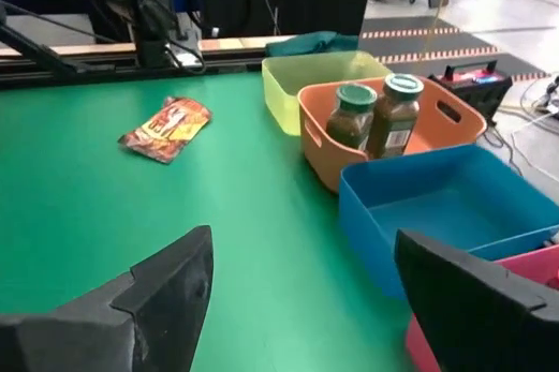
forward reach from the jaw tips to the brown crinkly sachet at 159,138 (centimetres):
34.8
the jar at 350,119 approach depth from fingertips (centimetres):
28.0
the brown crinkly sachet at 159,138 left/right of gripper:
left
fingertip plane to the blue bin at 445,192 (centimetres):
29.7
